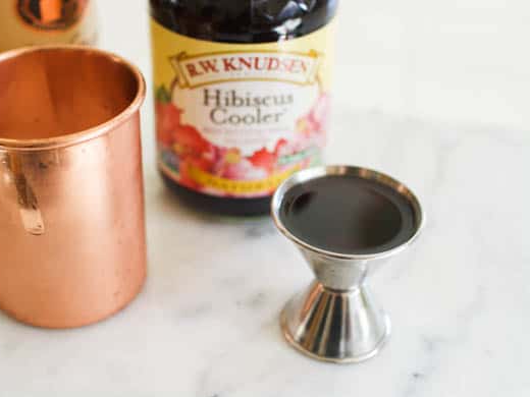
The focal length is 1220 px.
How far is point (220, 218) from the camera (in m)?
0.495
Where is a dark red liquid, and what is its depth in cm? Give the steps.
Pixel: (349, 215)
Edges: (281, 208), (416, 222)
Span in pixels = √((416 − 281)² + (222 − 208)²) = 136 px
Real span ≈ 4.7 cm
Distance from the camera = focal length × real span / span in pixels = 1220 × 4.7 / 136 = 42.2 cm
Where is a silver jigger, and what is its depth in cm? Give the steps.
Pixel: (338, 284)
Edges: (332, 361), (347, 166)
Span in pixels = √((347 − 332)² + (361 − 166)²) = 196 px
Real span ≈ 6.9 cm
Distance from the camera = focal length × real span / span in pixels = 1220 × 6.9 / 196 = 42.9 cm
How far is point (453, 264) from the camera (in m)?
0.469
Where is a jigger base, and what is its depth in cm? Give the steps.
Pixel: (335, 325)
Edges: (280, 317), (389, 332)
Span in pixels = √((389 − 280)² + (332 − 317)²) = 110 px
Real span ≈ 3.9 cm
Distance from the camera = focal length × real span / span in pixels = 1220 × 3.9 / 110 = 43.3 cm
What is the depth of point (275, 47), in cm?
43.7
